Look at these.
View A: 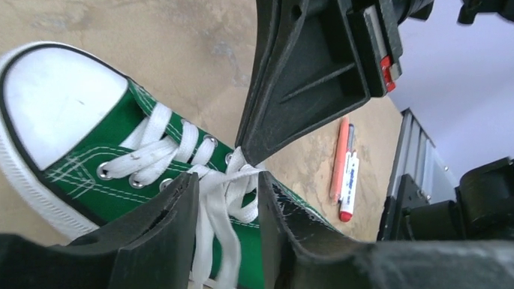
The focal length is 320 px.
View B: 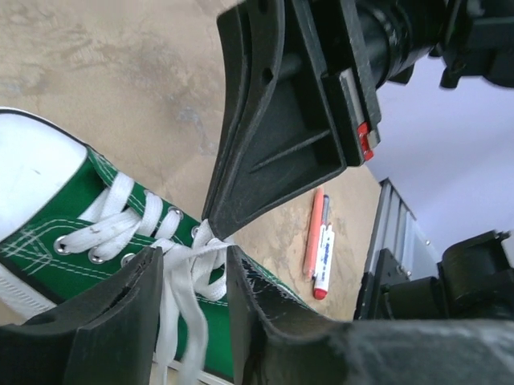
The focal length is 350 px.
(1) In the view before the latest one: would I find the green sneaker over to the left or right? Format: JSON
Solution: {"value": "left"}
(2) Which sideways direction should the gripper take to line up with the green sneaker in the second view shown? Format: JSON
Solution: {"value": "left"}
